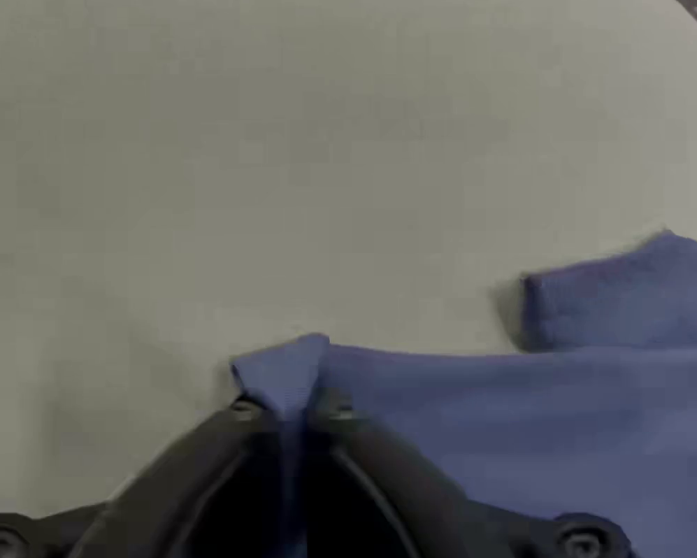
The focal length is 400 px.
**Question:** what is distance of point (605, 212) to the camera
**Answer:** ~7.1 in

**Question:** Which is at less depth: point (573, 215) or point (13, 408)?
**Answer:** point (13, 408)

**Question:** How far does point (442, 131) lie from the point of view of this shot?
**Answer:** ~7.1 in

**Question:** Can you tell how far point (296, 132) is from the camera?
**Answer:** ~6.4 in

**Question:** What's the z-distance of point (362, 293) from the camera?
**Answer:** ~5.4 in

